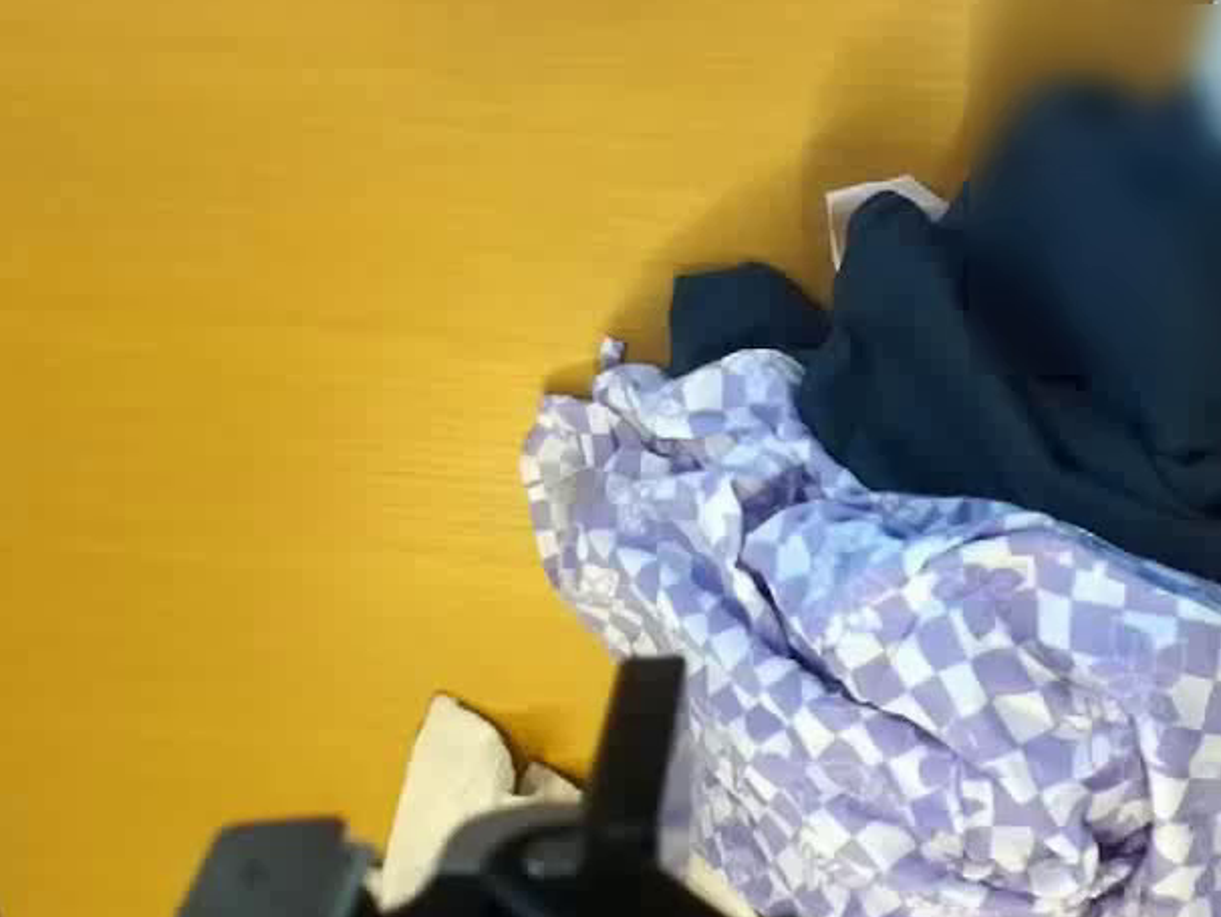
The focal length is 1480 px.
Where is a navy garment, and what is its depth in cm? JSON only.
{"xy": [1205, 337], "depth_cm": 41.7}
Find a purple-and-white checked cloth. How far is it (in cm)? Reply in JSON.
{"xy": [1018, 736], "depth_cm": 44.6}
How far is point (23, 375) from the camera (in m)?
0.644
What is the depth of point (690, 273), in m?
0.594
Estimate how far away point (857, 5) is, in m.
0.529
